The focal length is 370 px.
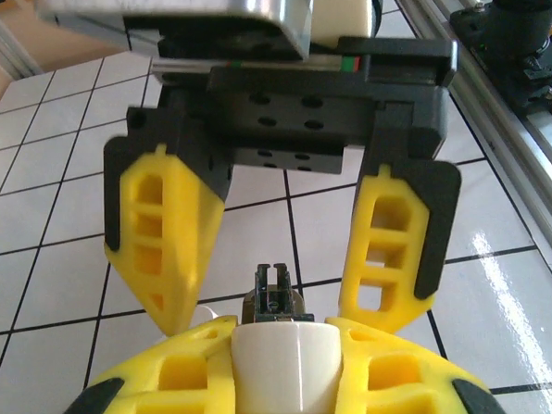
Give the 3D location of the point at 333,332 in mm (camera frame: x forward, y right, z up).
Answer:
(69, 11, -24)

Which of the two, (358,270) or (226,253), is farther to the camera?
(226,253)

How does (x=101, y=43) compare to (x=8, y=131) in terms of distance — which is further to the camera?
(x=101, y=43)

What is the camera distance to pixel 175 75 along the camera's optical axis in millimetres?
124

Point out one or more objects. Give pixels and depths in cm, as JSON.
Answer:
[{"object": "dark staple channel", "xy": [274, 293], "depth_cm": 8.5}]

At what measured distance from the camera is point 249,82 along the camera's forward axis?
110mm

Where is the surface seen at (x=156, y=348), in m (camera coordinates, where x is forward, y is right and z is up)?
(0.074, -0.024, -0.029)

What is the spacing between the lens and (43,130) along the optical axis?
56.1 centimetres

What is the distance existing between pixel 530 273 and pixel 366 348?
0.942 ft

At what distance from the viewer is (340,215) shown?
0.36m

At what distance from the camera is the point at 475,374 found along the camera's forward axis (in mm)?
263

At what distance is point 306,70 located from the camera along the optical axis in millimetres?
108

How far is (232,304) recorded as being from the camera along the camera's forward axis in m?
0.33

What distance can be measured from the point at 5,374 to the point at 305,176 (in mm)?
353

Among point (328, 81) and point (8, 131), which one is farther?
point (8, 131)

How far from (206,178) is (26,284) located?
37.1cm

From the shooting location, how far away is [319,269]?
33.5cm
